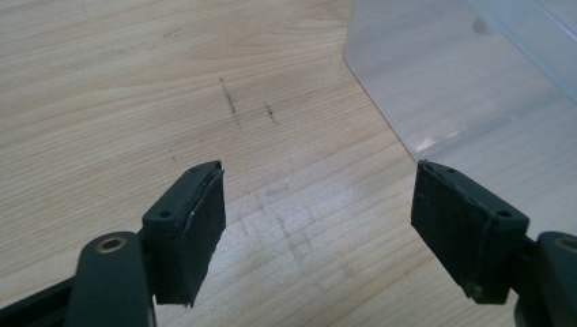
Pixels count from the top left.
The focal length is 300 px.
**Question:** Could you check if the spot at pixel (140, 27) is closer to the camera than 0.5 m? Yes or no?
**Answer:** Yes

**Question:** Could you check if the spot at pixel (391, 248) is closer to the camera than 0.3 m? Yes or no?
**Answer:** Yes

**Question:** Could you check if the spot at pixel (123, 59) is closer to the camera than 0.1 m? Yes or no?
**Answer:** No

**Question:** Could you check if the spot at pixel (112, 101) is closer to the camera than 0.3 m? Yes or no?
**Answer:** Yes

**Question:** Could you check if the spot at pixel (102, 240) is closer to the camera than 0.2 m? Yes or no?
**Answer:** Yes

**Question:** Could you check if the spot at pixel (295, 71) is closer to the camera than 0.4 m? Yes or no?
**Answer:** Yes

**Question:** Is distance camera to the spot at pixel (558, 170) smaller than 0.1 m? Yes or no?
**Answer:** No

